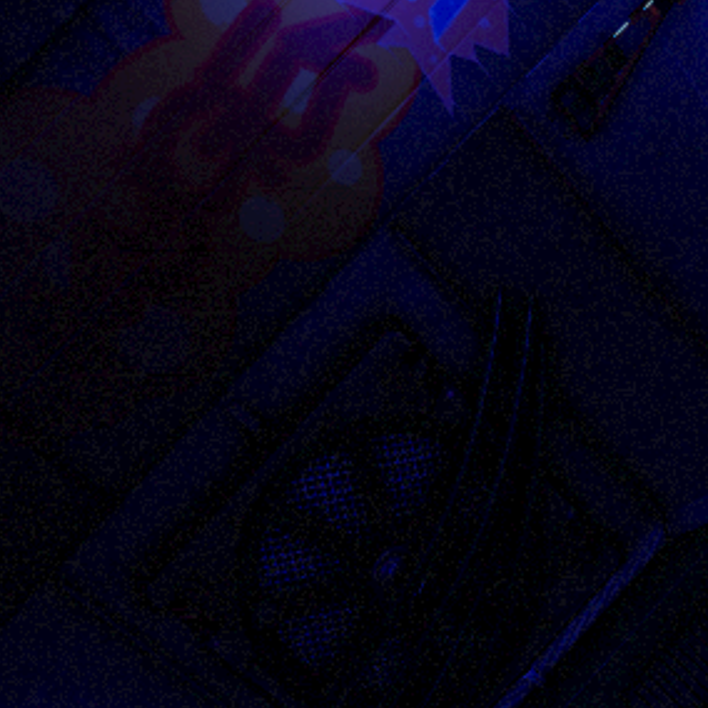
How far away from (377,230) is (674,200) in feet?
12.7

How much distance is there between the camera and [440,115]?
1132 centimetres

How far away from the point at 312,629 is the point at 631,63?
6.91m

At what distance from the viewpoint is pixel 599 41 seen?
905 cm

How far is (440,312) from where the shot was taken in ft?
33.6

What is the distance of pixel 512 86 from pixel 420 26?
1.40m

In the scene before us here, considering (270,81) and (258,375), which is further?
(270,81)

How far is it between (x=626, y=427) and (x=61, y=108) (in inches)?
312

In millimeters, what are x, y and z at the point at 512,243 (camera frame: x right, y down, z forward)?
(1904, -1219, 9598)

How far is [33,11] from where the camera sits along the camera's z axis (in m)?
10.6

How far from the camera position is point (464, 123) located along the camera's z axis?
37.3 feet

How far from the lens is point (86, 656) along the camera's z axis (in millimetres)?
9249

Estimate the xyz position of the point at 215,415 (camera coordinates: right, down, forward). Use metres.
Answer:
(-1.60, 0.82, 9.88)

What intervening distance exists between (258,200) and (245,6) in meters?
2.26

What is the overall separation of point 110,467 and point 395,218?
15.8 feet

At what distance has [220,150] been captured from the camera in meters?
11.0

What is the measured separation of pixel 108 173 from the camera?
10815 mm

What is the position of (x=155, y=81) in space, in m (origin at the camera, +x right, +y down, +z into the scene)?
(-2.28, -3.13, 10.91)

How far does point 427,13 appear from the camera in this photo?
37.2 ft

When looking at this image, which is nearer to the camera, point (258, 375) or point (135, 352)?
point (258, 375)
